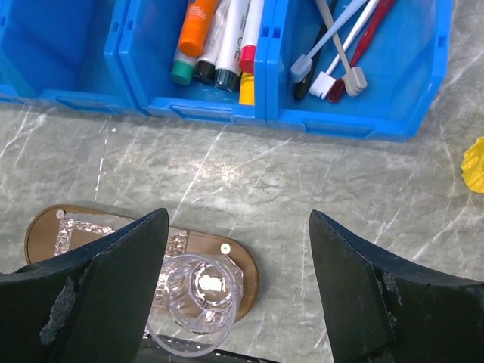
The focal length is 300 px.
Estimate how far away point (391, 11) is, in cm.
36.9
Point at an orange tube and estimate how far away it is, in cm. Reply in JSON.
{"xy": [192, 26], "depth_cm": 35.1}
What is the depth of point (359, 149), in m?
0.36
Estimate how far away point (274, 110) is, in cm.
31.1
